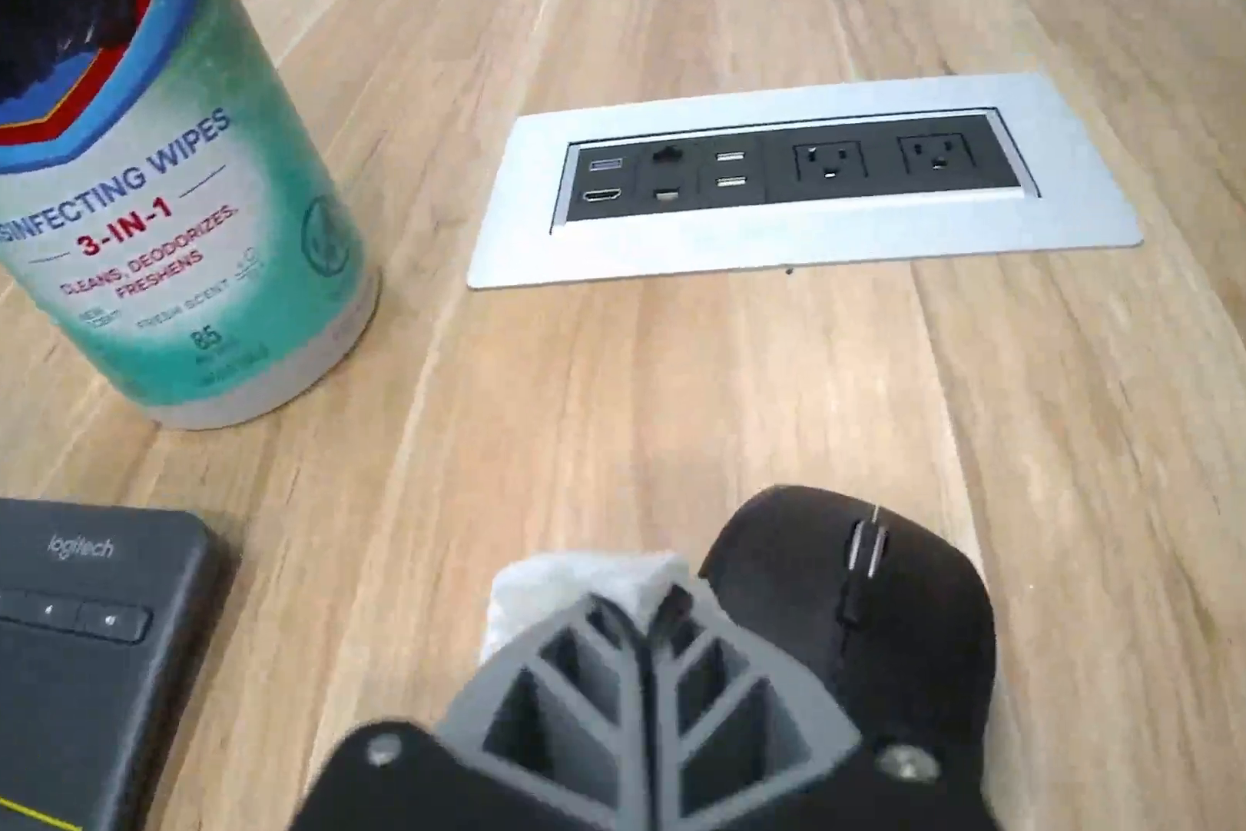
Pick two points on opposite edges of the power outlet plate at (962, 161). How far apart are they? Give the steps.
Physical size ≈ 24.9 cm
Edges: (491, 197), (1100, 156)
Size in the image = √((1100 - 491)² + (197 - 156)²) = 610 px
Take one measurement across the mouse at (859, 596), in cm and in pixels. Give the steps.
Physical size ≈ 6.8 cm
Edges: (749, 499), (987, 710)
Size in the image = √((987 - 749)² + (710 - 499)²) = 318 px
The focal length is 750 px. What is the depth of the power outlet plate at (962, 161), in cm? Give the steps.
Depth = focal length × physical size / size in the image = 750 × 24.9 / 610 = 30.6 cm
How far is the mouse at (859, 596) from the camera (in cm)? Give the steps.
Depth = focal length × physical size / size in the image = 750 × 6.8 / 318 = 16.0 cm
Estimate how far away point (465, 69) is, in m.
0.402
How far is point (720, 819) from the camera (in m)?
0.065
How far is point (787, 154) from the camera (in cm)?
30.5
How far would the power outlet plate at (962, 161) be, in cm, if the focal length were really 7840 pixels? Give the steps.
Depth = focal length × physical size / size in the image = 7840 × 24.9 / 610 = 320.0 cm
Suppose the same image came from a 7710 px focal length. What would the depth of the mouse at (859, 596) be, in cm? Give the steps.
Depth = focal length × physical size / size in the image = 7710 × 6.8 / 318 = 164.9 cm
